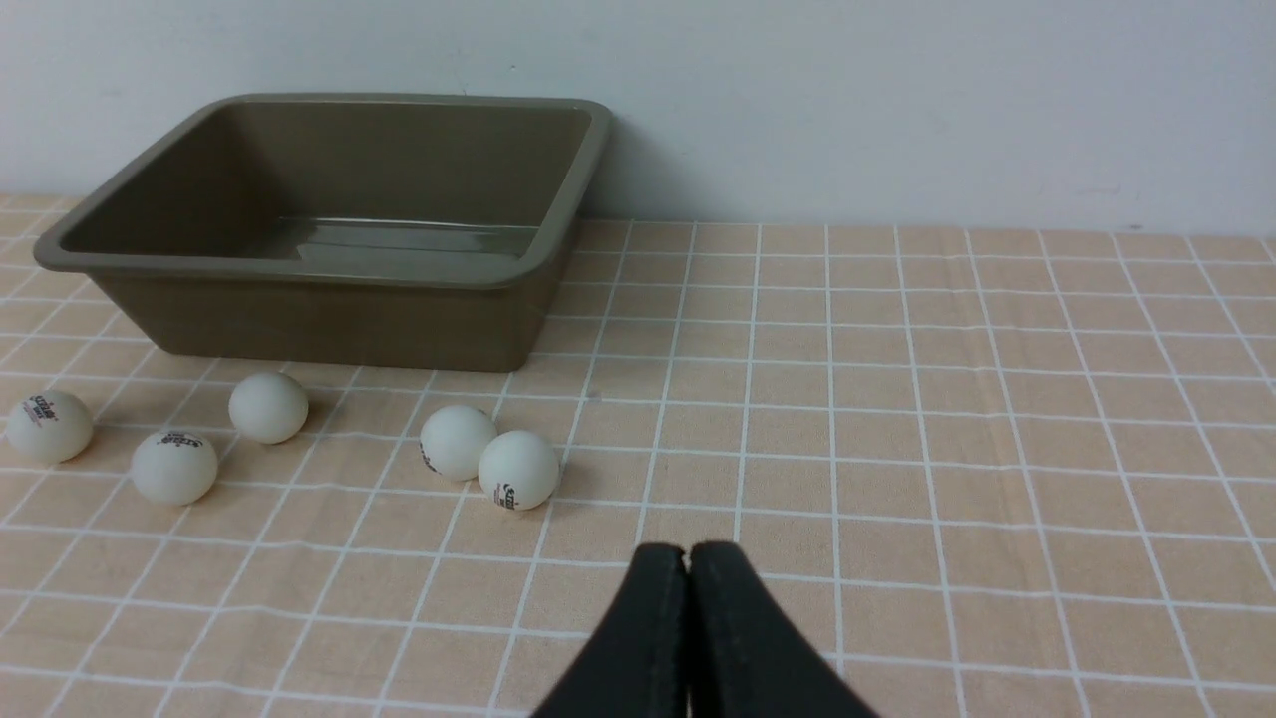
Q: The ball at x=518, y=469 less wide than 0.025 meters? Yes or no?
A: no
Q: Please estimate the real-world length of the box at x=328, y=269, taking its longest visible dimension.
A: approximately 0.300 meters
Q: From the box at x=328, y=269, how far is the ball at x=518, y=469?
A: approximately 0.156 meters
